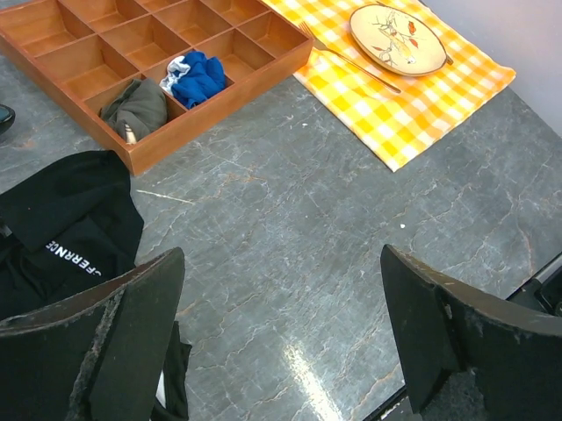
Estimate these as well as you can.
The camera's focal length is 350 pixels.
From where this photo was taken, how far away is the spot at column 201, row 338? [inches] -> around 13.4 inches
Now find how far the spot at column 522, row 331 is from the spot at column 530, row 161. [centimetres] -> around 68.1 centimetres
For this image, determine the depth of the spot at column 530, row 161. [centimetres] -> around 60.7 centimetres
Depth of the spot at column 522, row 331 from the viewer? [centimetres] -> around 6.2 centimetres
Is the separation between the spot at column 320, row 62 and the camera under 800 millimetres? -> yes
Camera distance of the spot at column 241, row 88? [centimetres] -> around 45.9 centimetres
